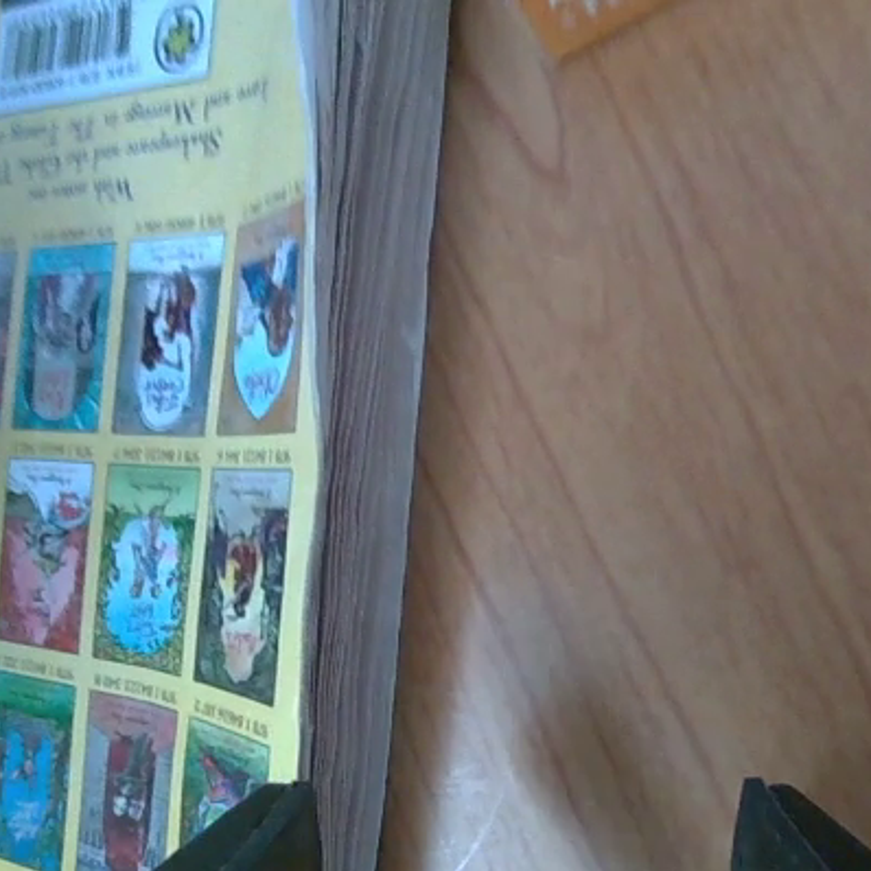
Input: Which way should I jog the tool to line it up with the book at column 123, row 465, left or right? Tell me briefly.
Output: left
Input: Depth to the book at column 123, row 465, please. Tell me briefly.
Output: Approximately 0.136 meters.
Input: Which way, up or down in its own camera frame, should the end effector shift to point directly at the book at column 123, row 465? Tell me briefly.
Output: Up, as the camera sees it.
